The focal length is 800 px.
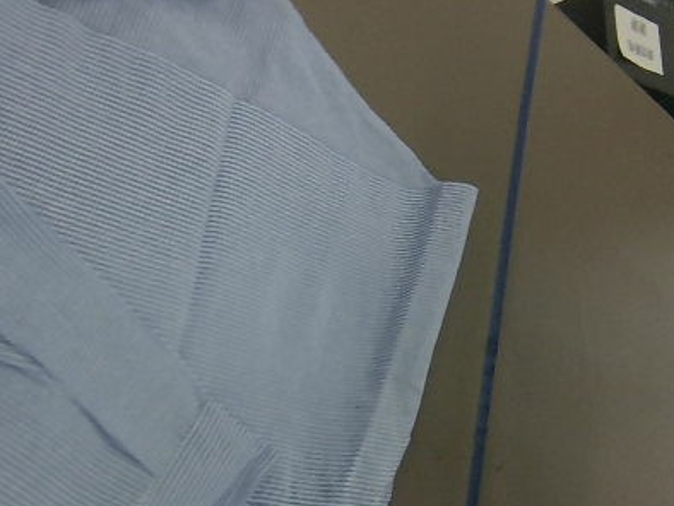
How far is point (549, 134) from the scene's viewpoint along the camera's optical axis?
0.529 m

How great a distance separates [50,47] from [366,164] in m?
0.168

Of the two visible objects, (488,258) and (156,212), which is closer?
(156,212)

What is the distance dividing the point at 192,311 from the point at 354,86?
0.521 ft

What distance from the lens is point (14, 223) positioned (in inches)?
10.71

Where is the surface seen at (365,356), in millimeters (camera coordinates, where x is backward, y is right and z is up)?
(-389, 14, -51)

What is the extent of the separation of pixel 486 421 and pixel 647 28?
14.22 inches

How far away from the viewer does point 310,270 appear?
37.3cm

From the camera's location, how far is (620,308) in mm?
557

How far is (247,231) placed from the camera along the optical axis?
1.155 ft

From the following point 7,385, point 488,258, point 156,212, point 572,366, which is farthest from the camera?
point 572,366

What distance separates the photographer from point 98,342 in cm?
28.1

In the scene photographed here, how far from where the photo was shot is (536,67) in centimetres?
52.9

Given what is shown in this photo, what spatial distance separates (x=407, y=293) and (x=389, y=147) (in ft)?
0.251

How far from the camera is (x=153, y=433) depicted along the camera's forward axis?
28.7 cm

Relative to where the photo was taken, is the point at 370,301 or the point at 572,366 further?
the point at 572,366

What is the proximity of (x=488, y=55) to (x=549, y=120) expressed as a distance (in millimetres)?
66

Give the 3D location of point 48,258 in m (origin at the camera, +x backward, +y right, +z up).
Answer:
(-0.277, -0.103, -0.002)

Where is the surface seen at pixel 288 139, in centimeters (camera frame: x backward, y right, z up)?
(-37.8, -2.3, 5.3)

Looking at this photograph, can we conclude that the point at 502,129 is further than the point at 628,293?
No

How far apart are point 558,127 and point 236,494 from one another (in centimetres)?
34.0

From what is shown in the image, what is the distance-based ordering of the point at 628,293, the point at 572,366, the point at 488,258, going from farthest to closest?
the point at 628,293, the point at 572,366, the point at 488,258

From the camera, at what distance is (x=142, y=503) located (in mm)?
282
